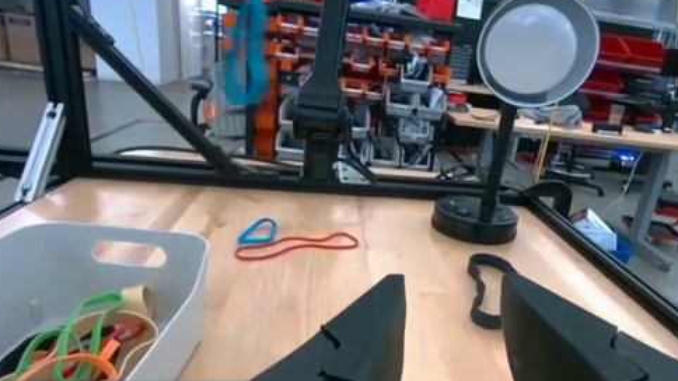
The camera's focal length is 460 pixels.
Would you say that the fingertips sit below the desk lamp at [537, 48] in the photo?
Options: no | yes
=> yes
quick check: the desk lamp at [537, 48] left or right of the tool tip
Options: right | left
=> right
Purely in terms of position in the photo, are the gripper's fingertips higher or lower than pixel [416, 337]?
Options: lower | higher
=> higher
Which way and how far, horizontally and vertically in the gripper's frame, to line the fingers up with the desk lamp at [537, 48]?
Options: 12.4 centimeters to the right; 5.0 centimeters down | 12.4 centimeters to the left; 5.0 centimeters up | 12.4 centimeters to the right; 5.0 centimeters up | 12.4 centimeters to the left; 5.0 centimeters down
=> 12.4 centimeters to the right; 5.0 centimeters up
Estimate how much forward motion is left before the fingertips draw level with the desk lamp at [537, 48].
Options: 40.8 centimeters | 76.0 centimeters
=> 40.8 centimeters
